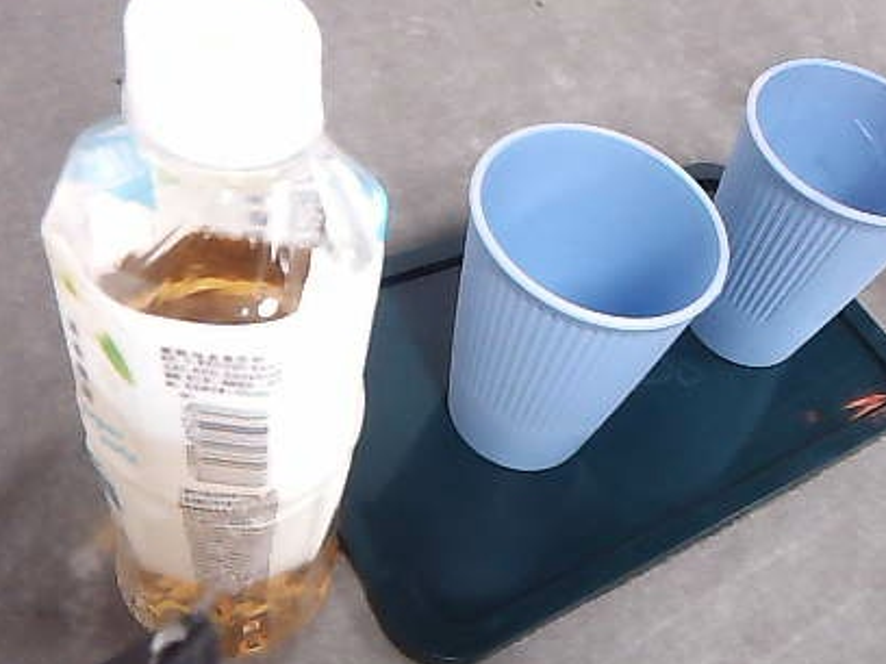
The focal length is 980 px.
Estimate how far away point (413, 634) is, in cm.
32.3
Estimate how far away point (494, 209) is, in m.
0.32
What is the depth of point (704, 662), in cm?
35.2
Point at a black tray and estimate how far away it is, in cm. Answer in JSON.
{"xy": [470, 550], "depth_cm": 34.7}
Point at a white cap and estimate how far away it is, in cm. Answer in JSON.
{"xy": [224, 44], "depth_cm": 15.7}
